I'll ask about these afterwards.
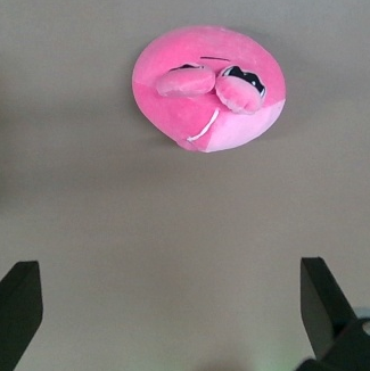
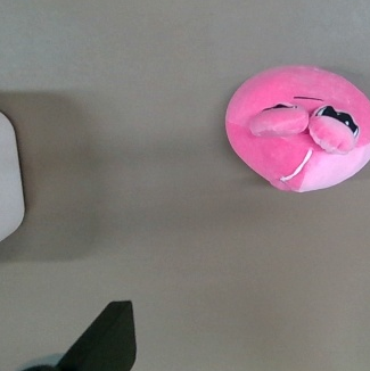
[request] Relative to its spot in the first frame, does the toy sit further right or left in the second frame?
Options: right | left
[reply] right
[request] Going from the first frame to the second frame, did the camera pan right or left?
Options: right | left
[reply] left
